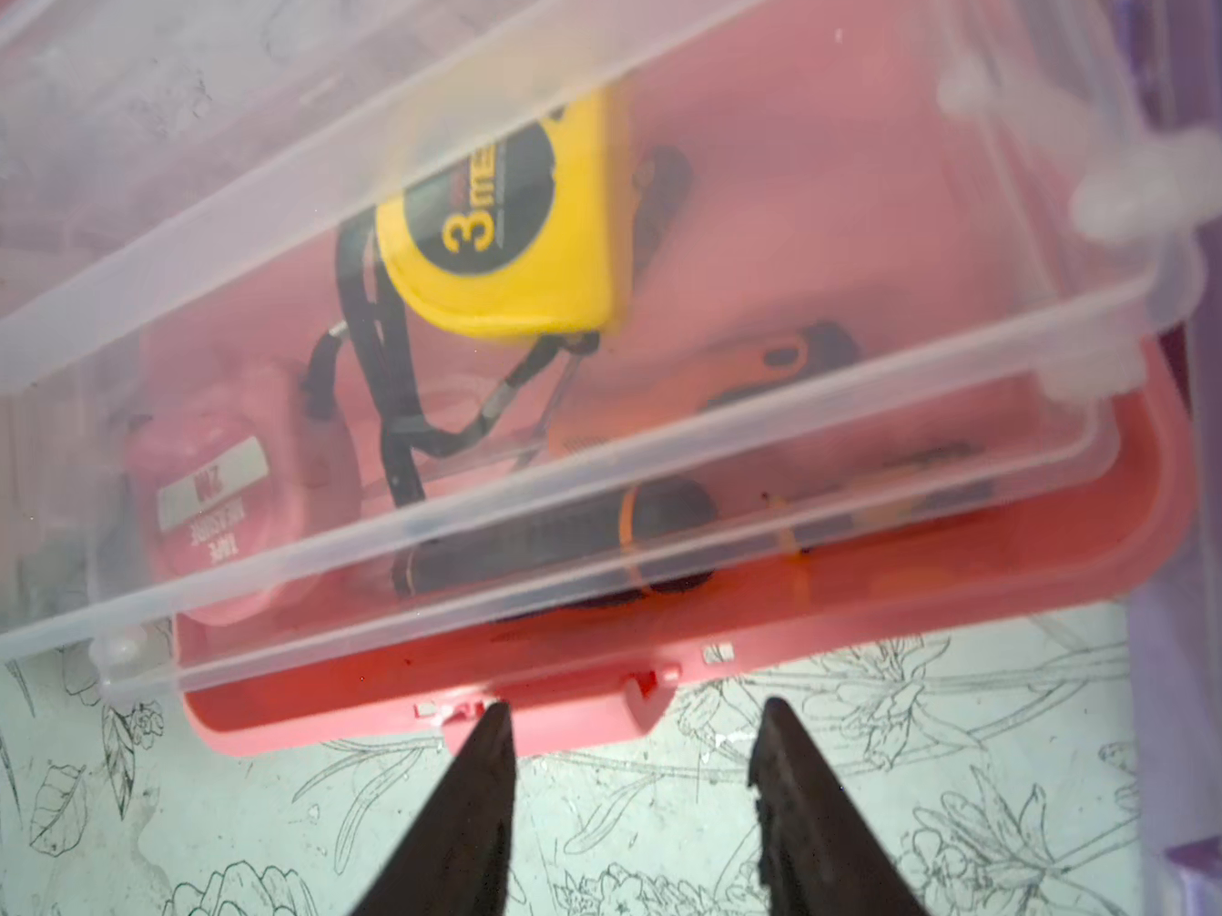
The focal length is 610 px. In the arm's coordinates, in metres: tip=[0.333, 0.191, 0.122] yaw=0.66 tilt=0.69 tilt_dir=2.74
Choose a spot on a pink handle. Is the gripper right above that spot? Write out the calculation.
Pink handle: pixel (567, 720)
Going straight down, the gripper lands at: (712, 661)
Offset right in the image: about -0.031 m
Offset up in the image: about -0.012 m
Image right, in the arm's axes = (cos(yaw), sin(yaw)) = (cos(0.66), sin(0.66)) = (0.790, 0.613)
Image up, in the arm's axes = (-sin(yaw), cos(yaw)) = (-0.613, 0.790)
Move = offset right * image right + offset up * image up = -0.031 * (0.790, 0.613) + (-0.012) * (-0.613, 0.790) = (-0.017, -0.028) m
Target = tip + move = (0.333, 0.191) + (-0.017, -0.028) = (0.316, 0.163) m
Distance to move = sqrt((-0.017)^2 + (-0.028)^2) = 0.033 m
Lined up (within 0.02 m)? 0.033 >= 0.02, so no
